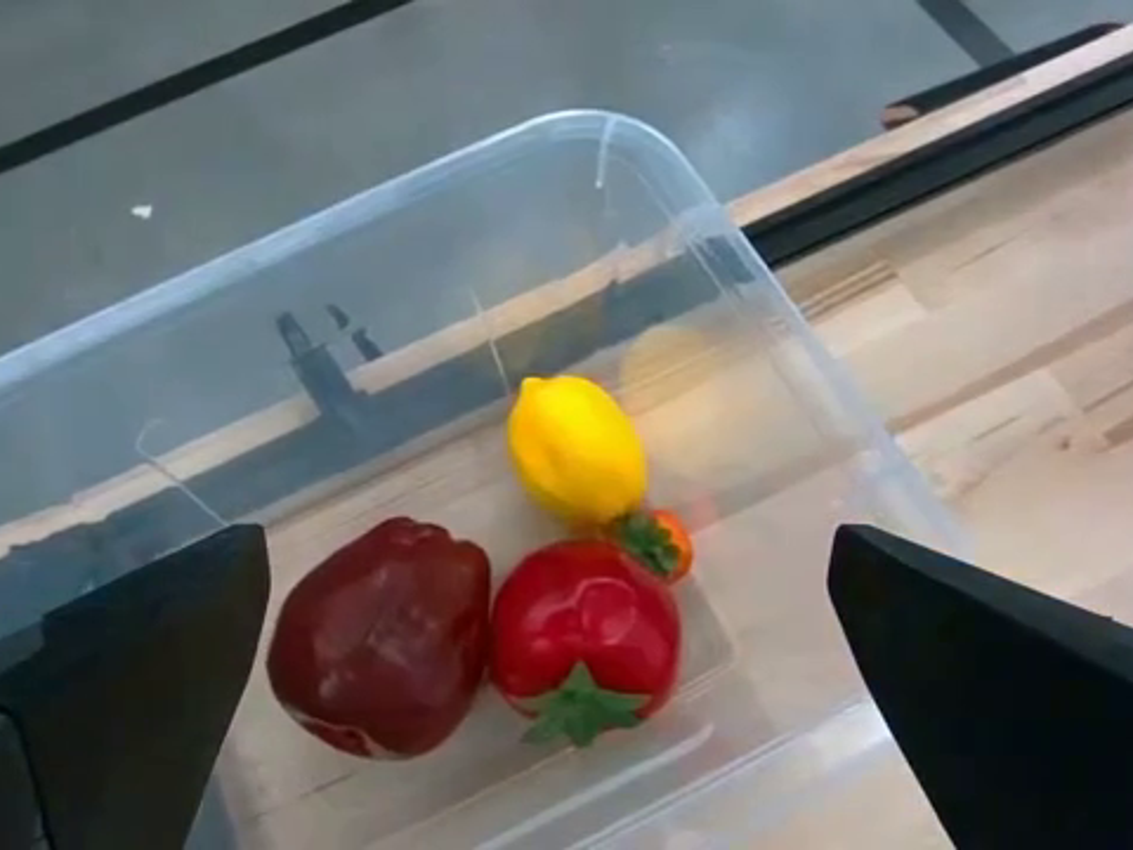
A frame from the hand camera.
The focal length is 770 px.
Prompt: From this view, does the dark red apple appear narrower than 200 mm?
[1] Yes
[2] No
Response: 1

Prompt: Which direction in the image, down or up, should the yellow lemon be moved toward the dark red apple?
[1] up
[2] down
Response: 2

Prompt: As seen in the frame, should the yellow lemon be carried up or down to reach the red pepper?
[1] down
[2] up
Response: 1

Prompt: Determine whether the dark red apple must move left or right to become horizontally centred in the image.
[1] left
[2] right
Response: 2

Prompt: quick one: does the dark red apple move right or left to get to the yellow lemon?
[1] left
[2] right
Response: 2

